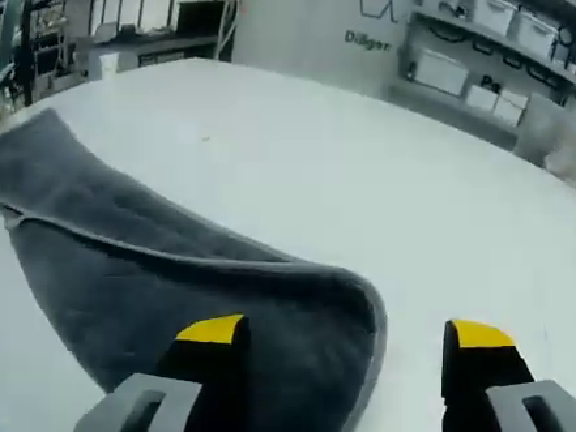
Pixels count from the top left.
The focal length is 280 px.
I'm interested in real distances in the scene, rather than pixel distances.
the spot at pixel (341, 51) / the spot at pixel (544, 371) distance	264.3cm
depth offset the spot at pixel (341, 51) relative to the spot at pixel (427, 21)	52.3cm
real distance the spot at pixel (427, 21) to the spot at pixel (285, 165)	230.5cm
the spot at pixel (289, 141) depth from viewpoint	42.8cm
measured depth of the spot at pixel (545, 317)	18.4cm
